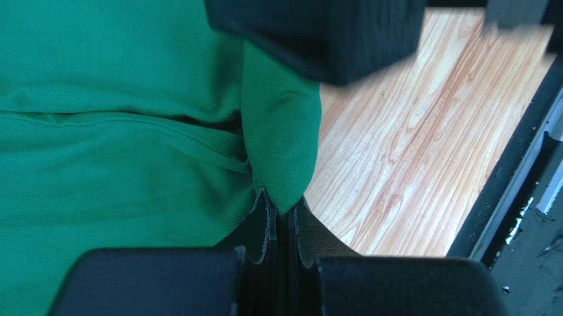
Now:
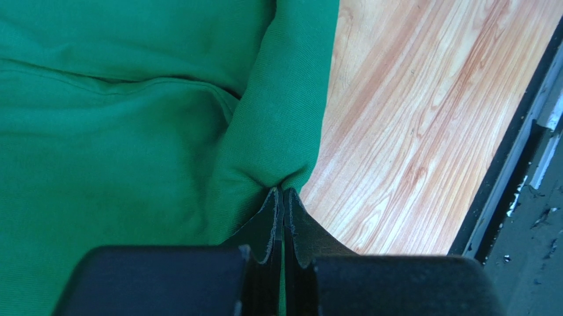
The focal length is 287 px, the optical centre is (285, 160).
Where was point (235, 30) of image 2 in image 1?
[180, 71]
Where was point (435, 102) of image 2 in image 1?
[411, 124]
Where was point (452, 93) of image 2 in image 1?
[432, 112]
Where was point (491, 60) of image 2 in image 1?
[483, 70]
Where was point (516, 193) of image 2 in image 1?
[518, 217]
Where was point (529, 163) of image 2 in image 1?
[537, 183]
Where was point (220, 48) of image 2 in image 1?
[167, 91]
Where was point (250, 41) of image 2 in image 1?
[196, 82]
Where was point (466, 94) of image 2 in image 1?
[450, 111]
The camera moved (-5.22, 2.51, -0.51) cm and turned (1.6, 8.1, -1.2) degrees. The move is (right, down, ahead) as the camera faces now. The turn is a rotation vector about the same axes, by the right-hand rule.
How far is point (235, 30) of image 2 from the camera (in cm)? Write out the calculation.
Match in image 1: (180, 71)
Lens distortion: small
With the camera's turn undone = (180, 71) rotated by (-1.6, -8.1, 1.2) degrees = (134, 72)
Shift in x = 134 − 235 = -101 px
Pixels from centre = 134 − 285 = -151 px
Depth = (focal length × move right − pixels from centre × move ahead) ÷ shift = (287 × (-5.22) − (-151) × (-0.51)) ÷ (-101) = (-1498.14 − 77.01) ÷ (-101) = -1575.15 ÷ (-101) = 15.6 cm
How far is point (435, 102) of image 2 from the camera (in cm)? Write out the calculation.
Match in image 1: (411, 124)
Lens distortion: small
With the camera's turn undone = (411, 124) rotated by (-1.6, -8.1, 1.2) degrees = (365, 136)
Shift in x = 365 − 435 = -70 px
Pixels from centre = 365 − 285 = 80 px
Depth = (focal length × move right − pixels from centre × move ahead) ÷ shift = (287 × (-5.22) − 80 × (-0.51)) ÷ (-70) = (-1498.14 − (-40.8)) ÷ (-70) = -1457.34 ÷ (-70) = 20.8 cm
